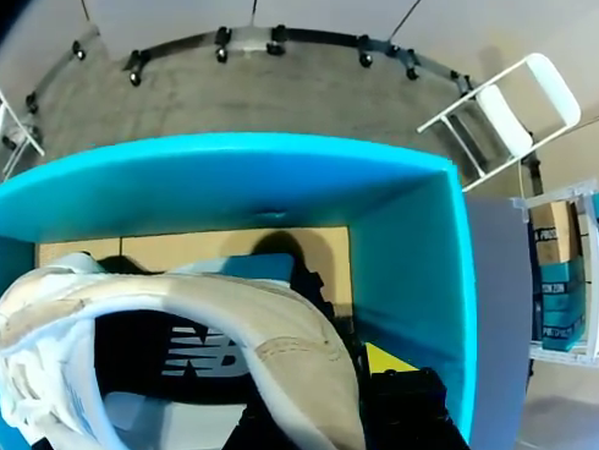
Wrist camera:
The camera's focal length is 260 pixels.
[request] Which is nearer to the camera, would you say: point (428, 131) or point (405, 285)?
[reply] The nearer one is point (405, 285).
[request] the depth at point (461, 356)?
[reply] Depth: 8.7 centimeters.
[request] Estimate depth: point (295, 87).
[reply] Looks like 117.1 centimeters.
[request] Tell me how far into the scene point (527, 127) sits, measured from the camera.
[reply] Close to 146.8 centimeters.
[request] Taking depth into account, what's the distance between point (335, 93) and point (428, 131)?
[reply] Just about 57.0 centimeters.
